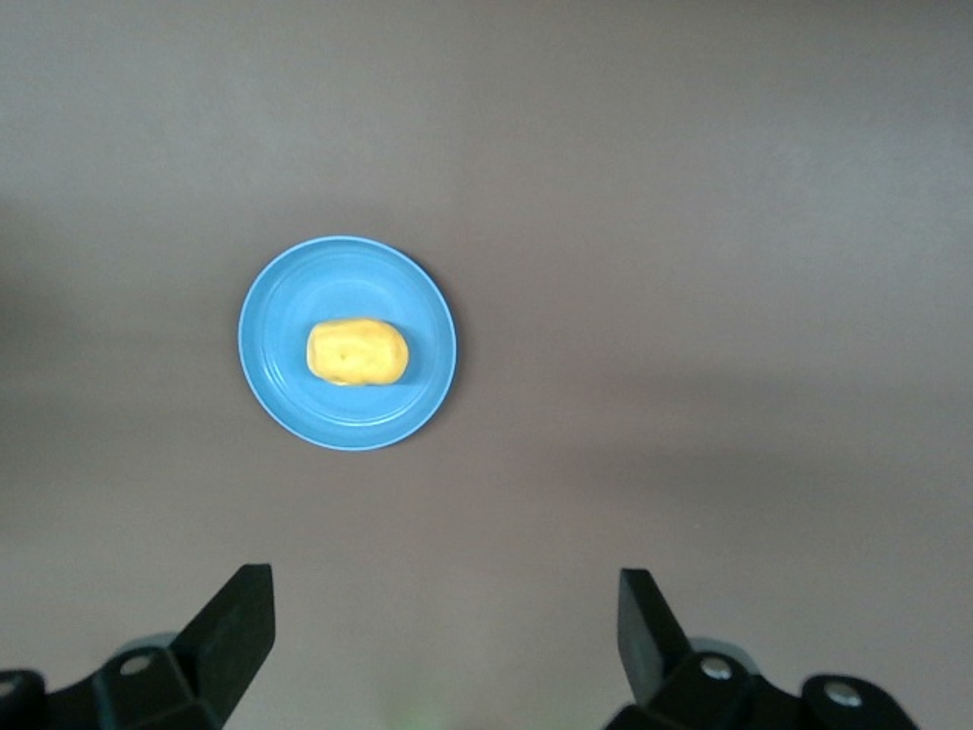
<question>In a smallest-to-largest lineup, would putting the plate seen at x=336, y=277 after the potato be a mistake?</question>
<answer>No.</answer>
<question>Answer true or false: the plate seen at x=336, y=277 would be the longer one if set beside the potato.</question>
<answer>True.</answer>
